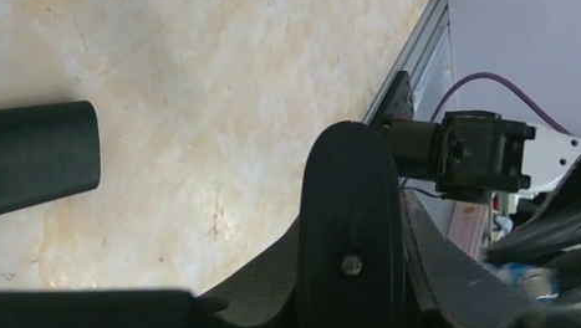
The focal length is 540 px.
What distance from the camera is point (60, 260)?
0.250 m

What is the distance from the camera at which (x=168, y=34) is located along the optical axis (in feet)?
0.937

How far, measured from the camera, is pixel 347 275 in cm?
7.2

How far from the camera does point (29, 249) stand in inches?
9.33

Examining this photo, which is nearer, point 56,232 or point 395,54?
point 56,232

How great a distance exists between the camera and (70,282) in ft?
0.843

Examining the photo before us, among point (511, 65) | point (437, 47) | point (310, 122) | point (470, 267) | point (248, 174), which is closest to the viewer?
point (470, 267)

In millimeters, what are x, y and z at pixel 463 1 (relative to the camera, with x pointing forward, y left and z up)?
(745, -252, 237)

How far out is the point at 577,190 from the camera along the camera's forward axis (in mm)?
180

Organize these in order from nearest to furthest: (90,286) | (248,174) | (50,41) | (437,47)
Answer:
1. (50,41)
2. (90,286)
3. (248,174)
4. (437,47)

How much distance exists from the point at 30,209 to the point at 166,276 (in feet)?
0.318

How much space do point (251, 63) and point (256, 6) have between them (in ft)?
0.122

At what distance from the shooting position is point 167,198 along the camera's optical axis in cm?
30.5

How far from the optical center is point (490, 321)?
74 mm

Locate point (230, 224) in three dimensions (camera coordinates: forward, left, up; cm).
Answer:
(36.1, 3.7, -3.9)

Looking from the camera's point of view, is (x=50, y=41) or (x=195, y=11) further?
(x=195, y=11)

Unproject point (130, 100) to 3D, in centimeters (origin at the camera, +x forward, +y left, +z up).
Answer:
(27.0, 7.6, 3.1)

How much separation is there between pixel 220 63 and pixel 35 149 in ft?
0.430

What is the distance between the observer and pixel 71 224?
253 mm

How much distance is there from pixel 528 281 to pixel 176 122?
208 millimetres

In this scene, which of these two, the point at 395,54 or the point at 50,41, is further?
the point at 395,54

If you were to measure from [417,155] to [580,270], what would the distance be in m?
0.383

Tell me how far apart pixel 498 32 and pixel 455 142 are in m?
0.348
